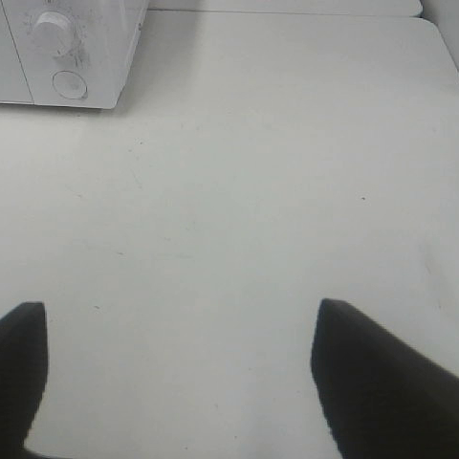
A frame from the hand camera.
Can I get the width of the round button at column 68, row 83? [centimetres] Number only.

3.5

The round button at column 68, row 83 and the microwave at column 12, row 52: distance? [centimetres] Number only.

6.0

